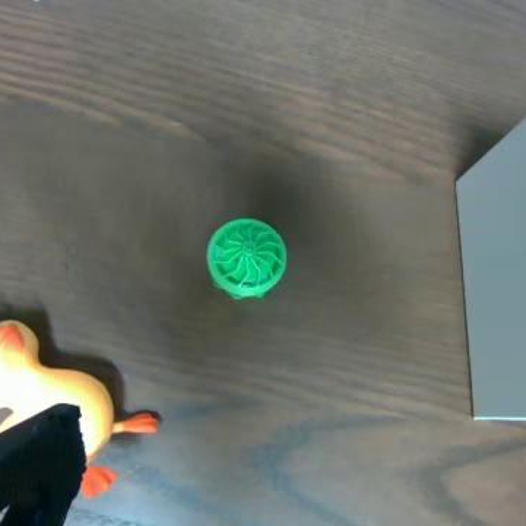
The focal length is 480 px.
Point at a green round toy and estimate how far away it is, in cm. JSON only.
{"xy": [246, 246], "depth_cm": 30.6}
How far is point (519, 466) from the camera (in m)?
0.330
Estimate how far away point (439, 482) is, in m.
0.316
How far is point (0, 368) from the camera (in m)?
0.246
